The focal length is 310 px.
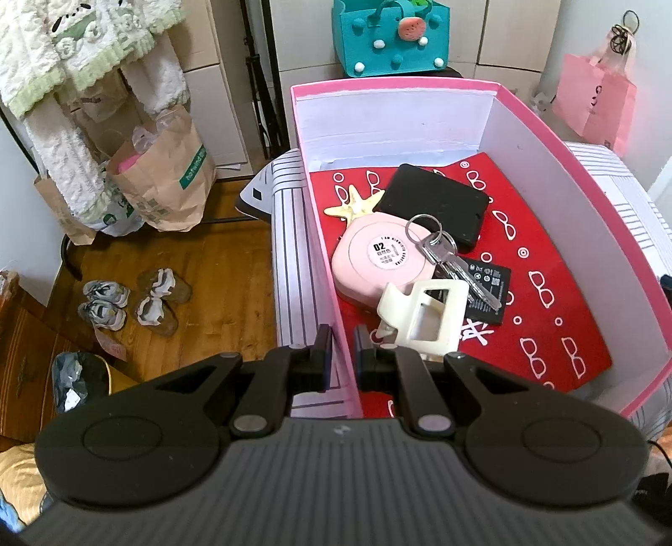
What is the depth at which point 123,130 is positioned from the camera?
901mm

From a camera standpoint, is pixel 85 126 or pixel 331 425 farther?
pixel 85 126

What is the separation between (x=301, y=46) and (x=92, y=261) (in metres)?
1.246

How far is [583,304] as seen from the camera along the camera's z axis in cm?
19.8

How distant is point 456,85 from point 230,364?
291 mm

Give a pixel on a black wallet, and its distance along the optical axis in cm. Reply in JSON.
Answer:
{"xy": [437, 206], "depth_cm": 25.6}

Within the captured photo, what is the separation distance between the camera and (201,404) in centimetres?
6.1

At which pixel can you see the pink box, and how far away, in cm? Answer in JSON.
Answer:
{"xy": [580, 177], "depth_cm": 18.4}

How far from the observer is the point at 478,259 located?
0.246 m

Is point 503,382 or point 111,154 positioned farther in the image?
point 111,154

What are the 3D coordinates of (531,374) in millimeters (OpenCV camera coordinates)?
(138, 83, 184)

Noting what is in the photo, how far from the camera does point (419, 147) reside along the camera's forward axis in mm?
299

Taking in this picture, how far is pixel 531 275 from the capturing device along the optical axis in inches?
8.85

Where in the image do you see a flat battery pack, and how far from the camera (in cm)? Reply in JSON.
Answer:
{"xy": [491, 286], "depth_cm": 22.2}

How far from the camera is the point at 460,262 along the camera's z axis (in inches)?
9.05

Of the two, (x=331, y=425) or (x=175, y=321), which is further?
(x=175, y=321)

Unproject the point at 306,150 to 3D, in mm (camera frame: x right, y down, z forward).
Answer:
(-31, -104, 283)

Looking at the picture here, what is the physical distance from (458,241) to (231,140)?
1124 millimetres

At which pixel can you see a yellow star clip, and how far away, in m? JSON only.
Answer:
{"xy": [355, 204], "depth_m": 0.269}

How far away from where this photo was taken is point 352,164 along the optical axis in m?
0.299

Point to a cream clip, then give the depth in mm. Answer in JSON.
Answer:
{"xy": [424, 321], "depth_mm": 169}

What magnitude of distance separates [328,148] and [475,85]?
16.0cm

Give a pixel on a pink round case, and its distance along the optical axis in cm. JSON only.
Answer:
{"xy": [374, 263], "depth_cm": 22.0}
